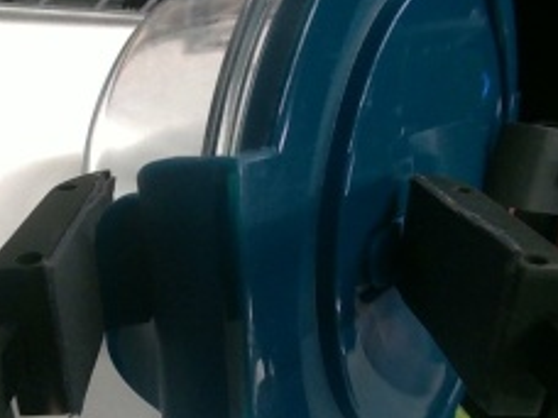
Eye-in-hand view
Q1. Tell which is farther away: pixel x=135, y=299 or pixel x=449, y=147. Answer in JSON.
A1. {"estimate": "pixel x=449, y=147"}

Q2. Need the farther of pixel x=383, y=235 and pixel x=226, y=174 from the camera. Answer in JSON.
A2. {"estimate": "pixel x=383, y=235"}

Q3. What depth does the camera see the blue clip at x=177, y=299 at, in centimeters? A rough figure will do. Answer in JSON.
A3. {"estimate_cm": 8}

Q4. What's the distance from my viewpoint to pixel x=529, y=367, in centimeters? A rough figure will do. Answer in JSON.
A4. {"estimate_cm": 9}

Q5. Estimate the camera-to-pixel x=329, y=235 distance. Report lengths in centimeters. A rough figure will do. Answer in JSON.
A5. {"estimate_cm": 9}

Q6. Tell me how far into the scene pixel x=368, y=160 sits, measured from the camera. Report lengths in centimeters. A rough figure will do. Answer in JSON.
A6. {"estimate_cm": 10}

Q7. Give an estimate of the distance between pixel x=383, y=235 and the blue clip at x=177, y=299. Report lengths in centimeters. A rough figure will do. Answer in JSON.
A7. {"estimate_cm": 5}

